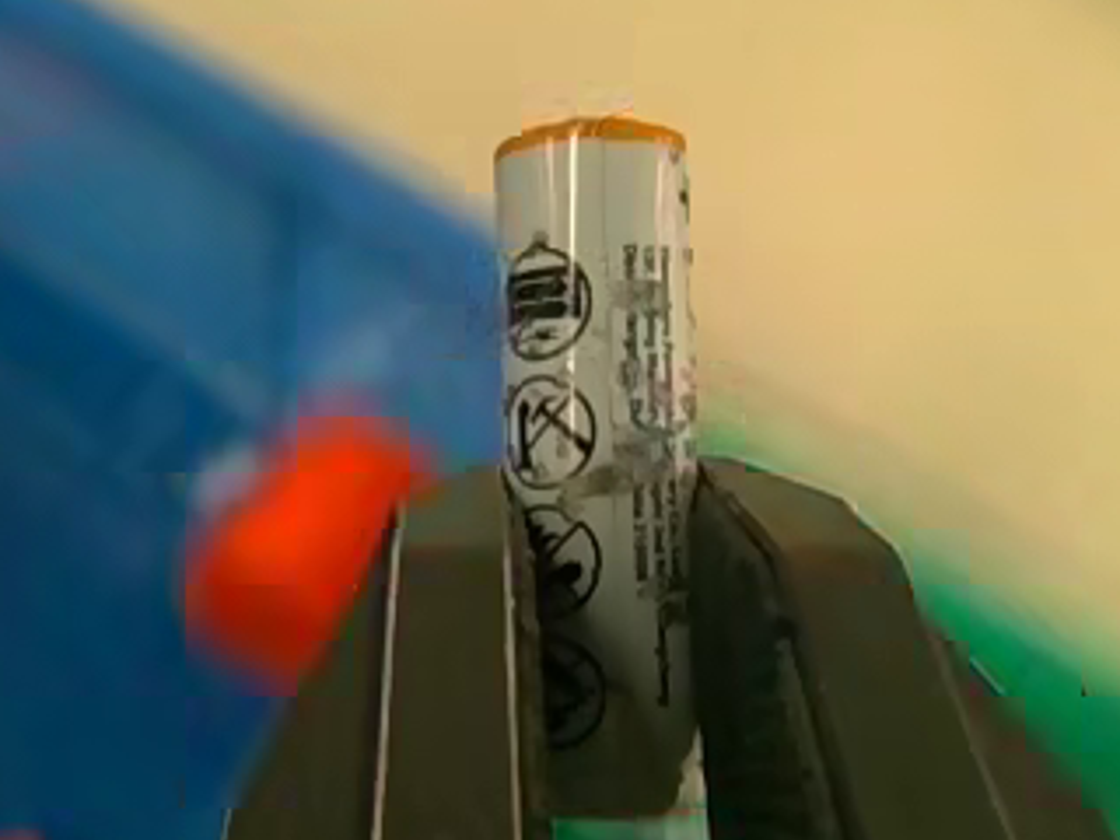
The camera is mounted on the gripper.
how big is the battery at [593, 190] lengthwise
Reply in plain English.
I'd say 0.046 m.
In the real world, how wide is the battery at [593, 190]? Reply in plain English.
Close to 0.013 m.
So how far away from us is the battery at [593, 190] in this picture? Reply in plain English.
0.093 m, roughly.
